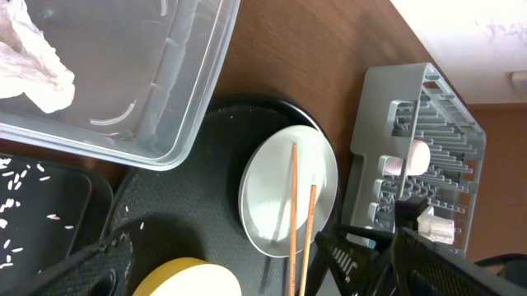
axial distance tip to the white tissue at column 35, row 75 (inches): 3.8
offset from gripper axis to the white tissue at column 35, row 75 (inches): left: 5.5 and up: 1.6
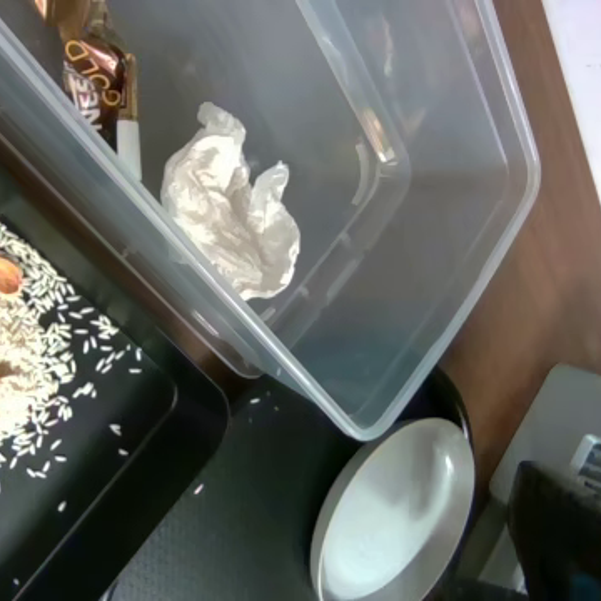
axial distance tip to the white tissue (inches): 6.8
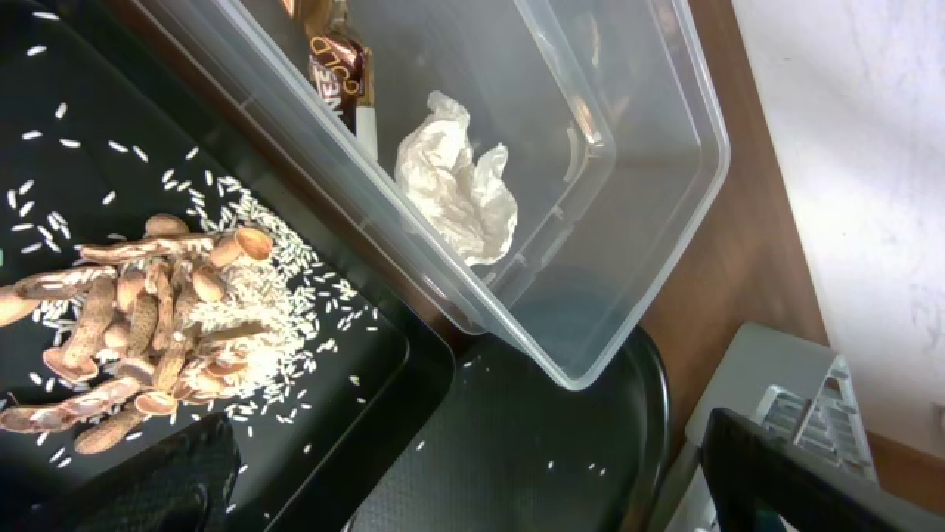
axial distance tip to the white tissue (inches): 6.8
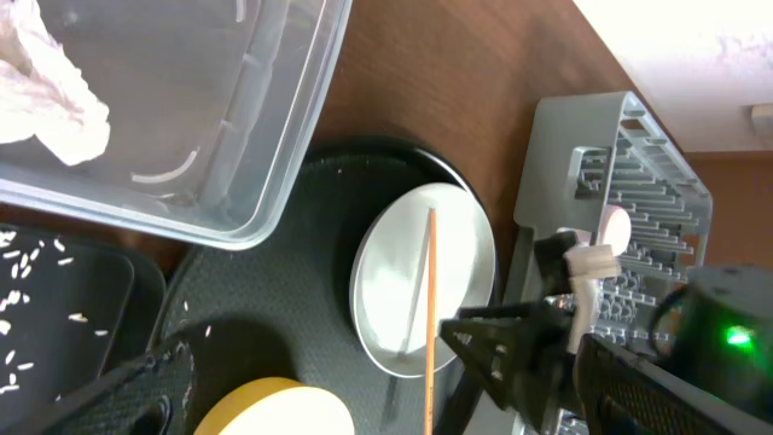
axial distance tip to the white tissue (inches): 3.8
